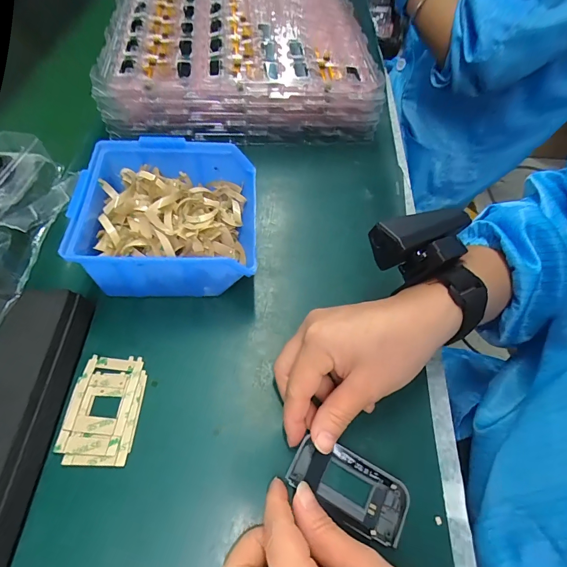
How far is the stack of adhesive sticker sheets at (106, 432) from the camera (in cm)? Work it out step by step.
Opposite edges: (122, 359), (86, 466)
Physical span ≈ 7.9 cm
Span in pixels = sqrt((122 - 86)^2 + (466 - 359)^2) = 113 px
Focal length ≈ 350 px
Distance = focal length * physical span / span in pixels = 350 * 7.9 / 113 = 24.5 cm
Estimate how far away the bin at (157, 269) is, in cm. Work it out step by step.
Opposite edges: (66, 216), (256, 216)
Physical span ≈ 15.9 cm
Span in pixels = 256 - 66 = 190 px
Distance = focal length * physical span / span in pixels = 350 * 15.9 / 190 = 29.3 cm
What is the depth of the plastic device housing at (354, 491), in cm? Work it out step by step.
Opposite edges: (292, 459), (403, 526)
Physical span ≈ 8.4 cm
Span in pixels = sqrt((403 - 292)^2 + (526 - 459)^2) = 130 px
Distance = focal length * physical span / span in pixels = 350 * 8.4 / 130 = 22.6 cm
